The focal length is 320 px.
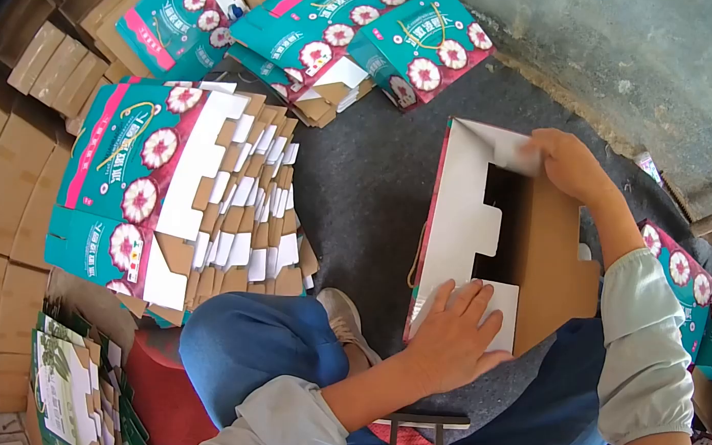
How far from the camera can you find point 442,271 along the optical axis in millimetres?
375

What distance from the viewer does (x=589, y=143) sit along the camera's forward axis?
0.747 meters

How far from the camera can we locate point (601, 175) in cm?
24.9

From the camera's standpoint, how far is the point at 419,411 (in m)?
0.592

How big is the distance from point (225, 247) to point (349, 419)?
0.450 meters

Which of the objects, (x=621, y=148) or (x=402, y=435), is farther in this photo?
(x=621, y=148)

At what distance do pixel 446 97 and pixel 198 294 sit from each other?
0.814 m

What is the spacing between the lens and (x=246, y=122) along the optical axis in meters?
0.624

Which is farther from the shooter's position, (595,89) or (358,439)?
(595,89)

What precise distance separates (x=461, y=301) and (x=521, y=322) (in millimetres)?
90

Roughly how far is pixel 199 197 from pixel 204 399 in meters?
0.396

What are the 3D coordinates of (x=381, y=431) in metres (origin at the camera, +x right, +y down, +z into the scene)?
(0.043, 0.463, 0.591)

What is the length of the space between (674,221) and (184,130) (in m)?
1.290

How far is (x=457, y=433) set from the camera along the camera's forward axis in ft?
1.850

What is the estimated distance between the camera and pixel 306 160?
84.5cm

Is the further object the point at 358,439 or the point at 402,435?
the point at 402,435

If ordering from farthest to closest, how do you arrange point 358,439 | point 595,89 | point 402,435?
point 595,89 → point 402,435 → point 358,439

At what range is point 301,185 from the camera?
2.727 feet

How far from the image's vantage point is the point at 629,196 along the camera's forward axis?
66.6 centimetres

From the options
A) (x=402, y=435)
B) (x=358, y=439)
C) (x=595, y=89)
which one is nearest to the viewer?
(x=358, y=439)

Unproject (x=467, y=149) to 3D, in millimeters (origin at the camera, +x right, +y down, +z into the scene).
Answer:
(156, -109, 425)

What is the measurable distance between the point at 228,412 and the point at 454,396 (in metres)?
0.531

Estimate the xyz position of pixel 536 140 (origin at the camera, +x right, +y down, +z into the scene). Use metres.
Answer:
(0.217, -0.110, 0.335)
